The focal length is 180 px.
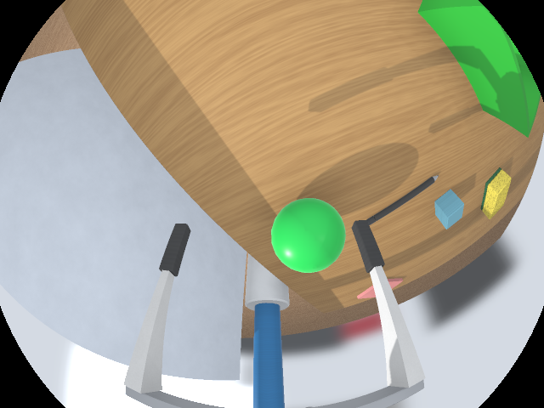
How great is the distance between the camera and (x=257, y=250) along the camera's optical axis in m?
0.226

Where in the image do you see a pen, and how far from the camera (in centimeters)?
(402, 201), 17.0 centimeters

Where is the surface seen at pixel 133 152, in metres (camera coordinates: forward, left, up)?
(0.410, 0.408, 0.152)

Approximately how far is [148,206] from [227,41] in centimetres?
46.6

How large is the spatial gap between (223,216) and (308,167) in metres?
0.100

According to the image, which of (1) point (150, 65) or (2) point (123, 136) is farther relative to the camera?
(2) point (123, 136)

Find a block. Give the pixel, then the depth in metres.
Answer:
[449, 208], 0.156 metres

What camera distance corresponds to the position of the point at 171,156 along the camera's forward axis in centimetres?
14.0

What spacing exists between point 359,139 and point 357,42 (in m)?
0.081

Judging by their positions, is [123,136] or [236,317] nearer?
[123,136]

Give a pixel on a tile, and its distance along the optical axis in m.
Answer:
(371, 291), 0.344 m

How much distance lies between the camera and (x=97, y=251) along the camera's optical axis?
0.238m

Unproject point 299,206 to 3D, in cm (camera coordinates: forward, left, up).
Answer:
(14.0, -2.2, -0.2)

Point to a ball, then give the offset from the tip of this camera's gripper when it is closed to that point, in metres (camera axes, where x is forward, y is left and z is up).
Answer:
(308, 235), offset (0.015, -0.026, -0.008)

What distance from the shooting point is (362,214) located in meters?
0.190

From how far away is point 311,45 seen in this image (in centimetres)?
8.8

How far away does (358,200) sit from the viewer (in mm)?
176

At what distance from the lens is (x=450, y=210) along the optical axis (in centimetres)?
15.4

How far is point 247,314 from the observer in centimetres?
236.8

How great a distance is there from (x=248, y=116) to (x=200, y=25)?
8.3 cm
